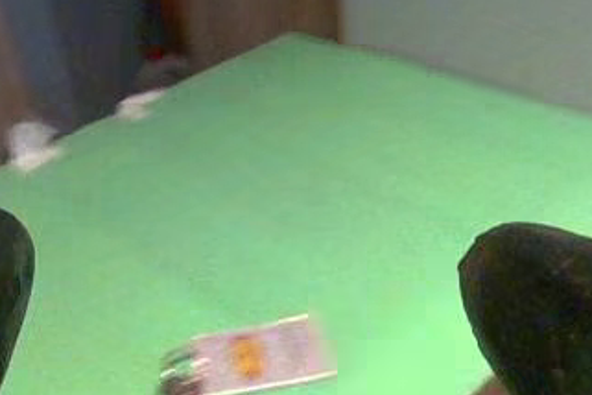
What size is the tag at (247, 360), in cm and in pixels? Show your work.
Real size ≈ 8.5 cm
Opposite edges: (193, 371), (325, 345)
Size in the image = √((325 - 193)² + (371 - 345)²) = 135 px
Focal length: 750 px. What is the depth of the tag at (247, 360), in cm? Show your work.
Depth = focal length · real size / size in the image = 750 · 8.5 / 135 = 47.2 cm
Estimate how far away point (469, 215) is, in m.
0.562
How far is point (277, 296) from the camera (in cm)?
51.5
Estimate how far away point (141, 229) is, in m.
0.598
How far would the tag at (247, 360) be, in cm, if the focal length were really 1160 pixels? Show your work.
Depth = focal length · real size / size in the image = 1160 · 8.5 / 135 = 73.0 cm
